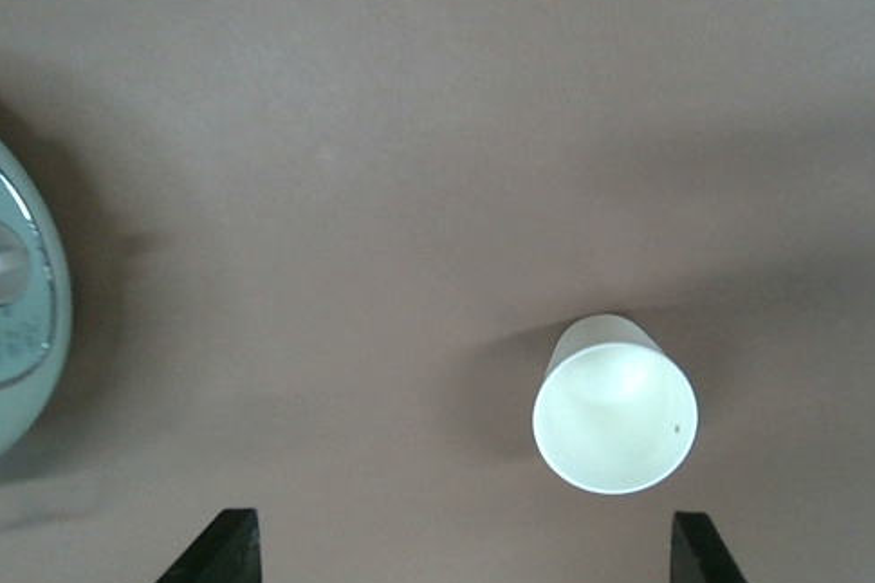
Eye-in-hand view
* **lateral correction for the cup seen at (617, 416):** Right.
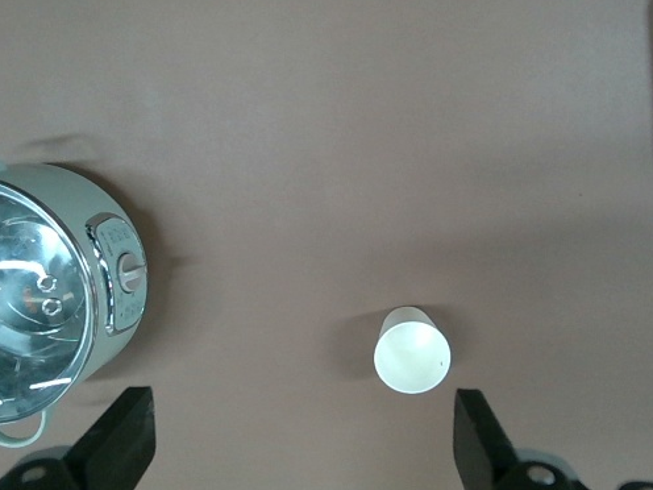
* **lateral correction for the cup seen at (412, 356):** Right.
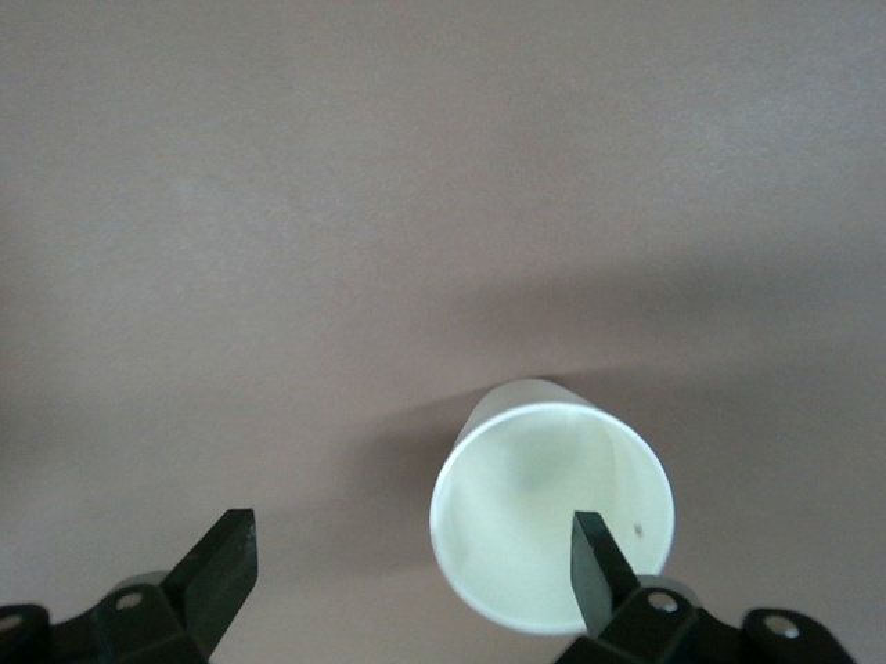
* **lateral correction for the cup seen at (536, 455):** Right.
